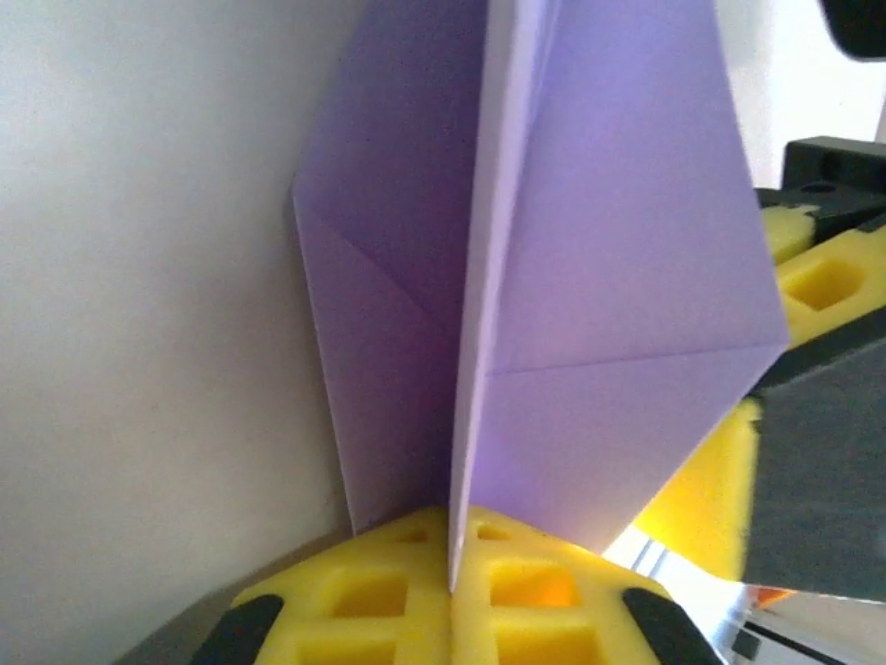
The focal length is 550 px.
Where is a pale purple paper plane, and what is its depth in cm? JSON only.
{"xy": [523, 194], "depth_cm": 6.1}
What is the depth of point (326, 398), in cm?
7.6
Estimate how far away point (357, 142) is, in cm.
6.6
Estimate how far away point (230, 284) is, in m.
0.06
